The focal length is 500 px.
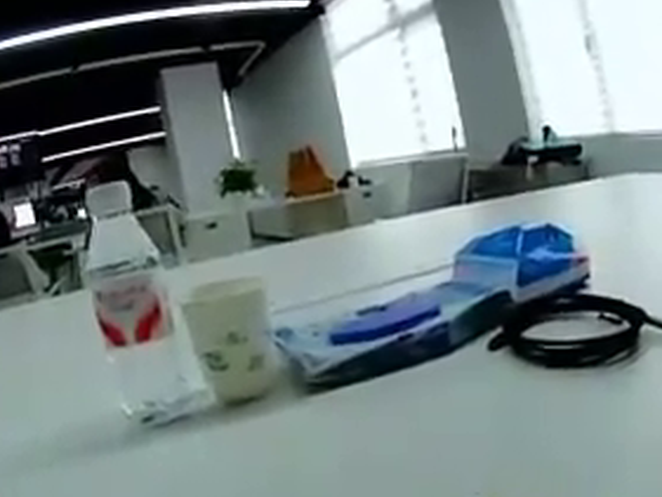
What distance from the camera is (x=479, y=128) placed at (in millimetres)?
3263

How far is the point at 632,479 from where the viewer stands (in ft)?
0.645

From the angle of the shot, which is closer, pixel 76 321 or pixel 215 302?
pixel 215 302

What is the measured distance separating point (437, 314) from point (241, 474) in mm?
238

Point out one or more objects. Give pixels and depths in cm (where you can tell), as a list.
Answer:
- blue bag (521, 255): 51.2 cm
- coiled black cable (573, 330)
- flat blue packet (385, 326): 43.1 cm
- pale paper cup (232, 345): 36.2 cm
- clear water bottle (128, 319)
- long white table (286, 484): 25.4 cm

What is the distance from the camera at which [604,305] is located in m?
0.406

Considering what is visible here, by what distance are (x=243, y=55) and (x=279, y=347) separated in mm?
5715

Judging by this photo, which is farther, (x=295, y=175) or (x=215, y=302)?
(x=295, y=175)

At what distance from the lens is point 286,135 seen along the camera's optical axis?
18.817ft

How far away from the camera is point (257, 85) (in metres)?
5.820

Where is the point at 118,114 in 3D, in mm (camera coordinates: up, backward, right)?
(1518, -5018, -2289)

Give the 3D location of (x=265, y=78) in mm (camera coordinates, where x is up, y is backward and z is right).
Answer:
(2059, -5775, -751)

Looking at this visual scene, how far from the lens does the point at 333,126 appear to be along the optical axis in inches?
199.12

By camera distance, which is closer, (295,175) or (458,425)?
(458,425)

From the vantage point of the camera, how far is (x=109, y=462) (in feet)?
0.949

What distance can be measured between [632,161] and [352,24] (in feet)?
9.804

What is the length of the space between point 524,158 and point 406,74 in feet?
5.407

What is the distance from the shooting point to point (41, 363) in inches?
20.58
